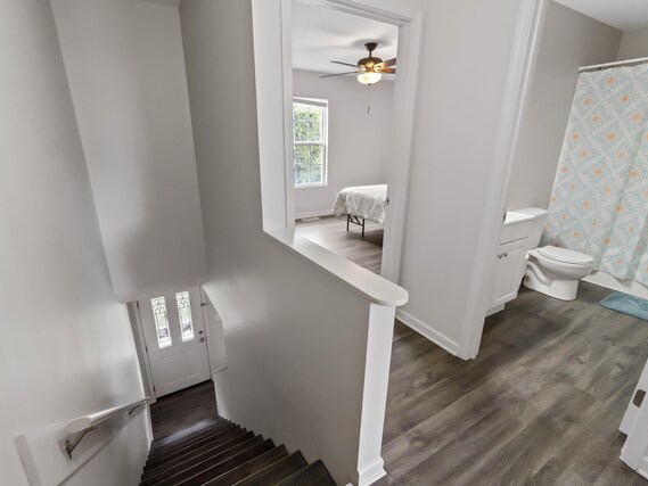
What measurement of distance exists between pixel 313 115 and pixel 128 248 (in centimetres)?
383

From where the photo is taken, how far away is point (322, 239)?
4664 millimetres

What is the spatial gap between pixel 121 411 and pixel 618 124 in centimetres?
470

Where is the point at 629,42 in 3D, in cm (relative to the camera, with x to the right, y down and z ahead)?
(294, -193, 309)

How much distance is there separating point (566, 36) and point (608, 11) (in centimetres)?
34

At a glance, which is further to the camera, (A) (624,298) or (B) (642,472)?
(A) (624,298)

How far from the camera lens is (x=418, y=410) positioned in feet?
5.57

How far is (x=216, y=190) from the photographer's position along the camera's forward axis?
8.49 ft

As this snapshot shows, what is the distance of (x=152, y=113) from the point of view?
2.89m

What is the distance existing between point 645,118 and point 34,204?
4.37m

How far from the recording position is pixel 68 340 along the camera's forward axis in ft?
5.07

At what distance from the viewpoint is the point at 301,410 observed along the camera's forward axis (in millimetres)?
1658

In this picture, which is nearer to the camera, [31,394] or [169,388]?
[31,394]

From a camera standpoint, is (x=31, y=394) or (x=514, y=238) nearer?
(x=31, y=394)

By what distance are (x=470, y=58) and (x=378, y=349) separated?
5.64 feet

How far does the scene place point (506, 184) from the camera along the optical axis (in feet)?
5.71

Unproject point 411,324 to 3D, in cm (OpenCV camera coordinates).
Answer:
(67, 63, 242)

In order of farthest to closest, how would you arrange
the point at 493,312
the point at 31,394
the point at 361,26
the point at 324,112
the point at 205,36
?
the point at 324,112 > the point at 361,26 > the point at 493,312 > the point at 205,36 > the point at 31,394

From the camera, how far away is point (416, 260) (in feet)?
7.66

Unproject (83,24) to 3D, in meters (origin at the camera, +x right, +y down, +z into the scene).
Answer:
(-1.92, -1.74, 2.48)

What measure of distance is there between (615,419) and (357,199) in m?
3.55

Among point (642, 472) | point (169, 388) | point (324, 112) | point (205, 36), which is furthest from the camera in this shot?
point (324, 112)

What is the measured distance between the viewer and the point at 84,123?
2655 mm
